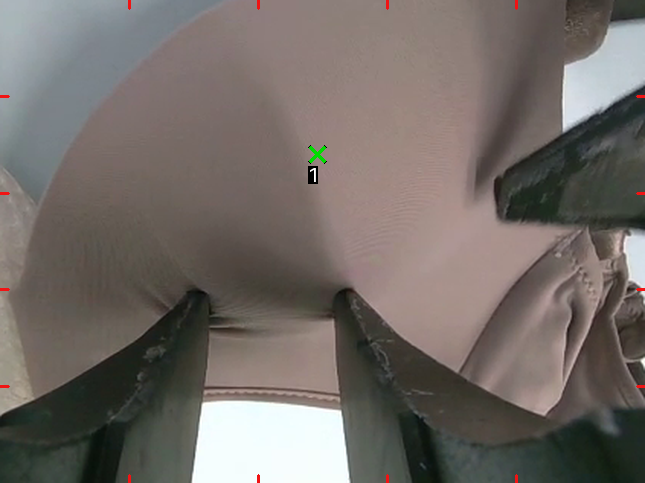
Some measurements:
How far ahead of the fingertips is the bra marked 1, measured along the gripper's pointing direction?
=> 0.016 m
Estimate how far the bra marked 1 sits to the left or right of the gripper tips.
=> Right by 0.011 m
